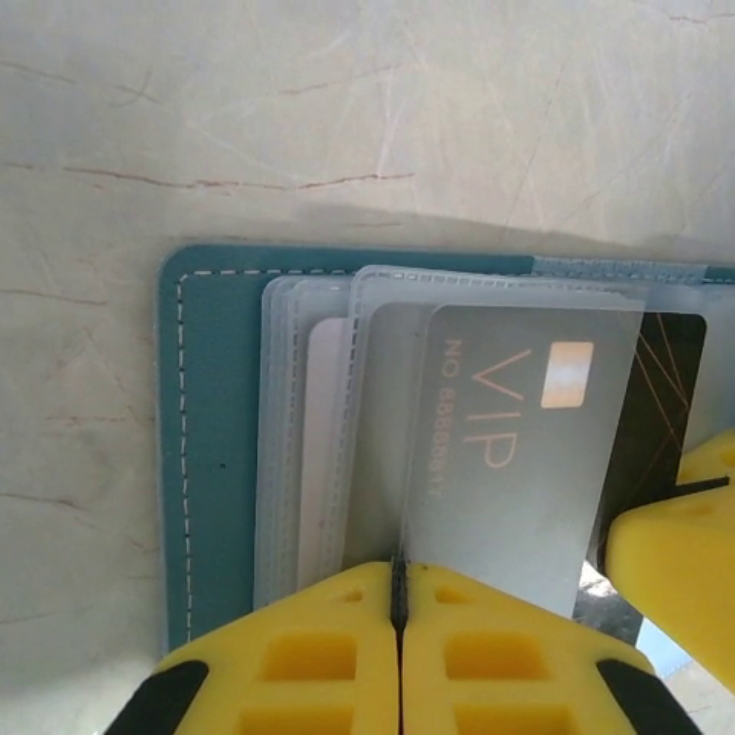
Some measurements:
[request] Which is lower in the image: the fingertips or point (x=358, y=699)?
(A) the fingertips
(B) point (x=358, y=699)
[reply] (B)
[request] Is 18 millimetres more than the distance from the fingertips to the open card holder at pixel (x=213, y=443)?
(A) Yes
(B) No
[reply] (B)
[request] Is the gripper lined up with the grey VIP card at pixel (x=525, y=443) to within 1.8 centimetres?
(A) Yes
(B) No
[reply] (B)
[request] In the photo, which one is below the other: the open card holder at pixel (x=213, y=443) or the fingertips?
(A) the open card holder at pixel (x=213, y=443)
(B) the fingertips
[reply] (B)
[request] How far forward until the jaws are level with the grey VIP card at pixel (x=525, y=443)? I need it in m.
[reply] 0.012 metres
